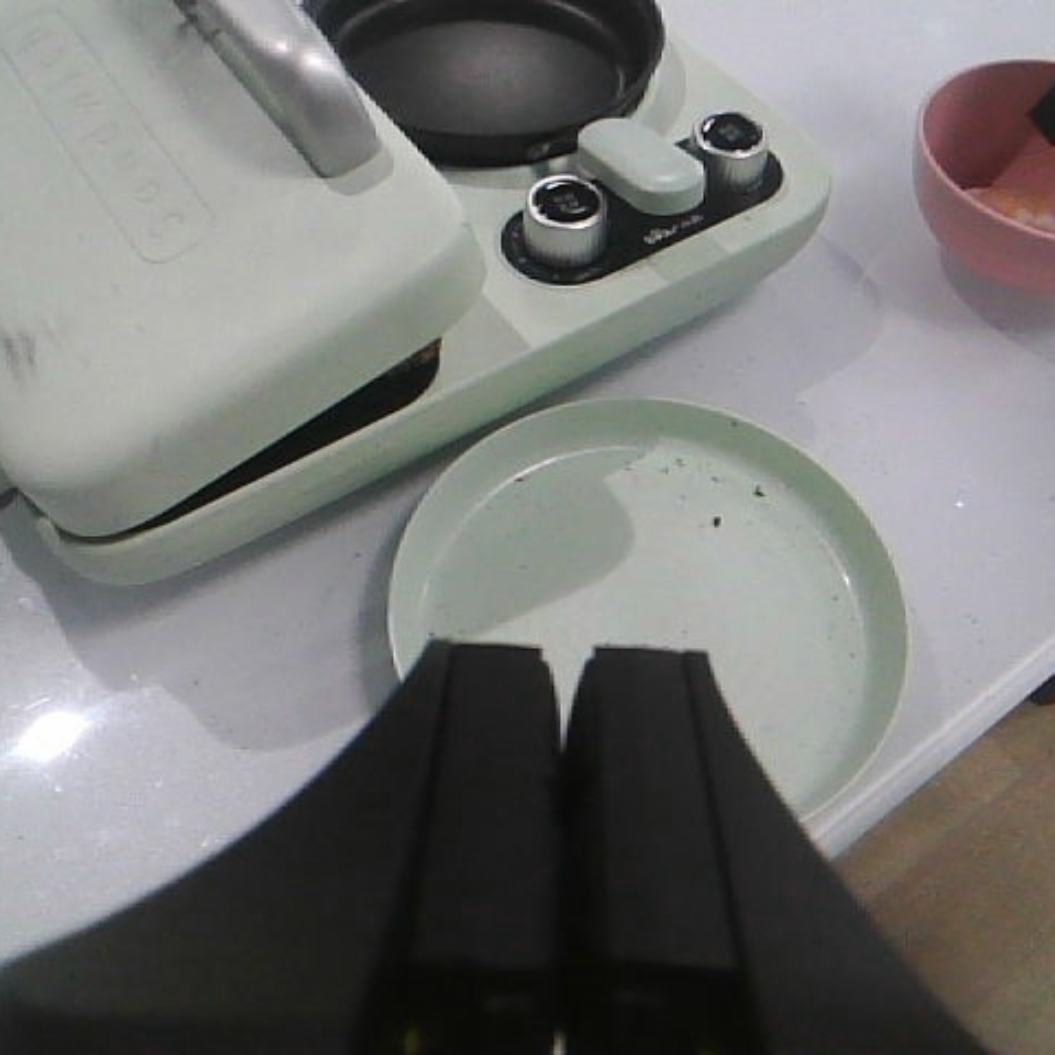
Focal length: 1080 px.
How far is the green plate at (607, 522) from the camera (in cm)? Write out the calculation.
Actual size ~ 18.2 cm
Opposite edges: (427, 494), (903, 664)
Size in the image = sqrt((903 - 427)**2 + (664 - 494)**2) = 505 px
Depth = focal length * actual size / size in the image = 1080 * 18.2 / 505 = 38.9 cm
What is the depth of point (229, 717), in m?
0.373
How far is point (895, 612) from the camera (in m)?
0.388
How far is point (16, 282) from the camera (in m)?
0.345
